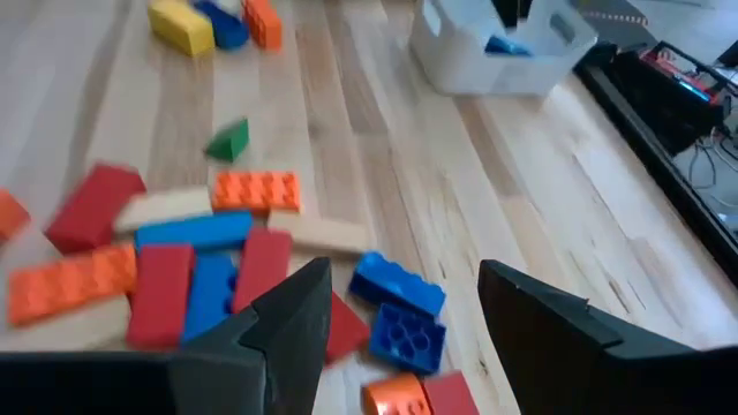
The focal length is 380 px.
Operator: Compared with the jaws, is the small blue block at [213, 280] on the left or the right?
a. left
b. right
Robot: a.
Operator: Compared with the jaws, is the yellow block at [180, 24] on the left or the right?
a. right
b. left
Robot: b.
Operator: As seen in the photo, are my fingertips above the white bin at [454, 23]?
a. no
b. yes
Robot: a.
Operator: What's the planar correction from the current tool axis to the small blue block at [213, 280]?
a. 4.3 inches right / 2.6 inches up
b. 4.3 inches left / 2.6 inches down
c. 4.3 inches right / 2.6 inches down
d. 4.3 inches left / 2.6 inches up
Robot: b.
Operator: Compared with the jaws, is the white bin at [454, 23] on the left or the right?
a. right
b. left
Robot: a.
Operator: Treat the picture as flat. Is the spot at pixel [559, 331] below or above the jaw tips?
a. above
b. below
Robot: b.
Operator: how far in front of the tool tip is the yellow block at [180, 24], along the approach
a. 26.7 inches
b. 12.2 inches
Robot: b.
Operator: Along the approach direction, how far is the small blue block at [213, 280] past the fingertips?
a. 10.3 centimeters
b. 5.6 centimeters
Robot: a.
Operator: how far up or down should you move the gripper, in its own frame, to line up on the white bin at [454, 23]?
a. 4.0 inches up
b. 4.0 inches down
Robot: a.
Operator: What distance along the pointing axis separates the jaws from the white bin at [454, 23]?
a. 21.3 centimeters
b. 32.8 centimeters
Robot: b.
